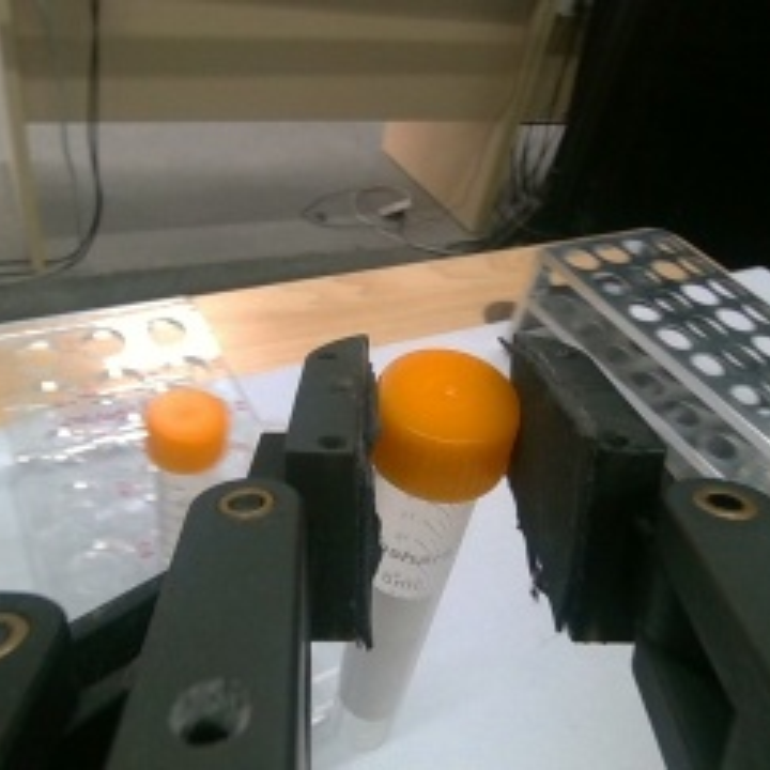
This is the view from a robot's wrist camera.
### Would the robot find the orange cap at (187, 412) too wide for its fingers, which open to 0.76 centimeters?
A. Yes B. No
A

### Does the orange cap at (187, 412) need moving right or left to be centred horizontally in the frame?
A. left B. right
B

